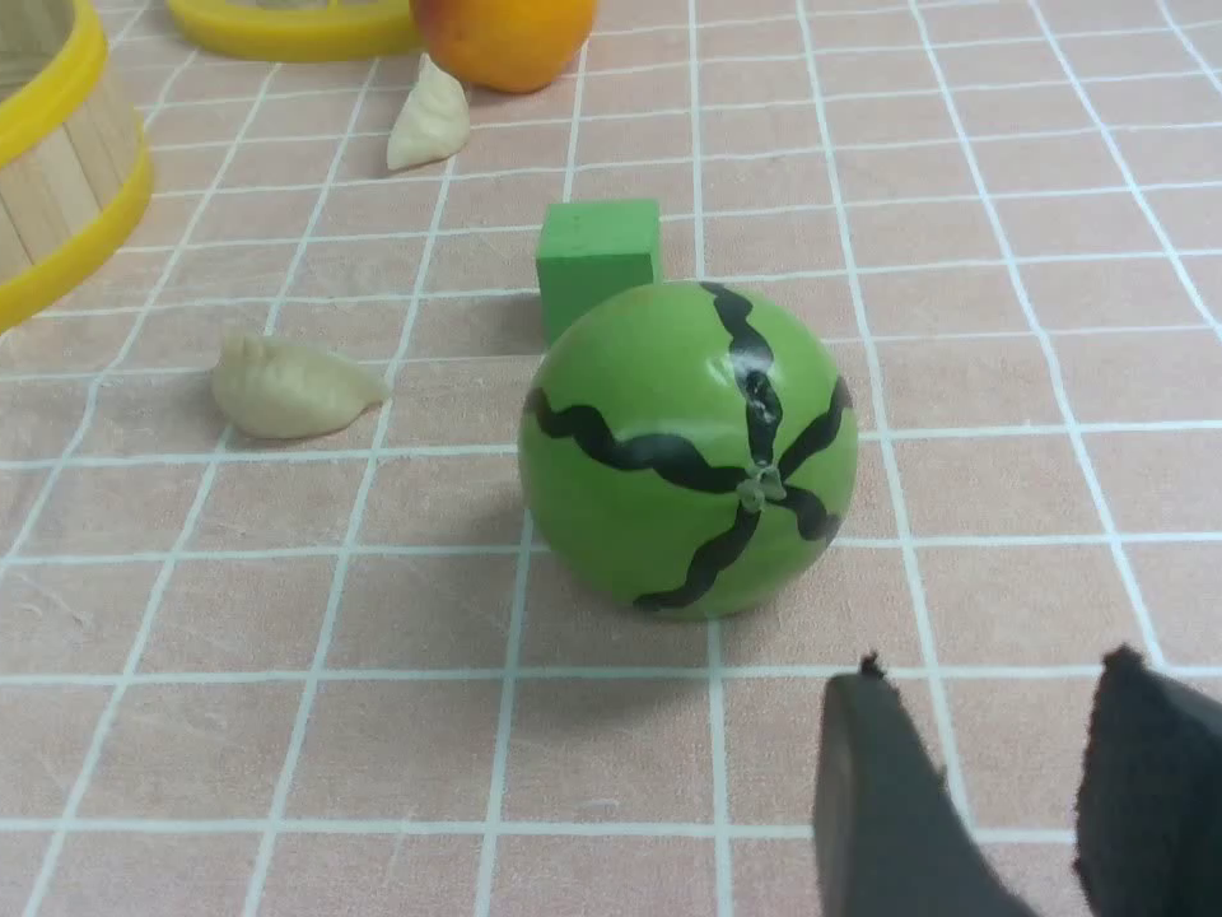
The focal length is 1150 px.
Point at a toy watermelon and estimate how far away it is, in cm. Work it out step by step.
Pixel: (690, 446)
Edges: (518, 449), (857, 449)
Apparent size = 857 - 518 = 339 px
Actual size ≈ 7.3 cm
Depth = focal length * actual size / apparent size = 1150 * 7.3 / 339 = 24.8 cm
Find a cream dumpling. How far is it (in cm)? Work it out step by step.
Pixel: (295, 390)
Edges: (209, 377), (371, 407)
Apparent size = sqrt((371 - 209)^2 + (407 - 377)^2) = 165 px
Actual size ≈ 4.9 cm
Depth = focal length * actual size / apparent size = 1150 * 4.9 / 165 = 34.2 cm
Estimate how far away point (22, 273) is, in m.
0.404
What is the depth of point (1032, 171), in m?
0.409
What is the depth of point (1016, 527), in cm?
29.2
